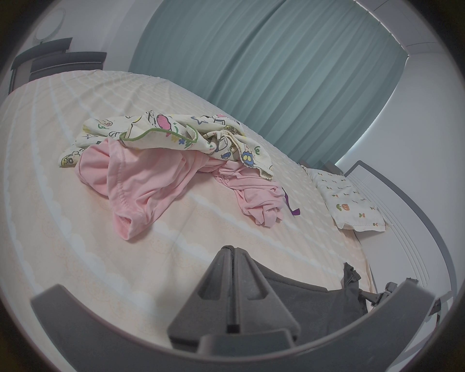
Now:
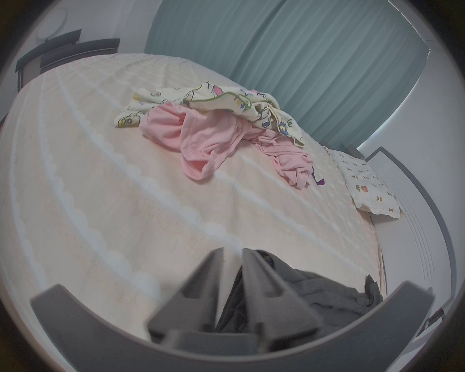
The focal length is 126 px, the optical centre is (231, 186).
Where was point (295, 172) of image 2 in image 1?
[261, 210]
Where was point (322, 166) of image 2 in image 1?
[299, 189]
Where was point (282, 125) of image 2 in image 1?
[246, 155]
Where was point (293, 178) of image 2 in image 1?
[259, 218]
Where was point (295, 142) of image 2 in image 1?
[262, 173]
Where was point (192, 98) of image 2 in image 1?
[129, 133]
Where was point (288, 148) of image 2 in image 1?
[254, 181]
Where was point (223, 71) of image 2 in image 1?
[202, 93]
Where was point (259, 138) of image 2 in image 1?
[220, 171]
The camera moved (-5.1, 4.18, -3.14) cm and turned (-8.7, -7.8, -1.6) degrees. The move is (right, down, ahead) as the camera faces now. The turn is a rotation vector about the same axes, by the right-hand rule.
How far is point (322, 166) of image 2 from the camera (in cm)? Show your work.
Same point in image 1: (299, 189)
Lens distortion: too large to triangulate
Depth: about 51.1 cm
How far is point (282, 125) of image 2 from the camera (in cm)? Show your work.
Same point in image 1: (246, 155)
Lens distortion: too large to triangulate
Depth: about 25.4 cm
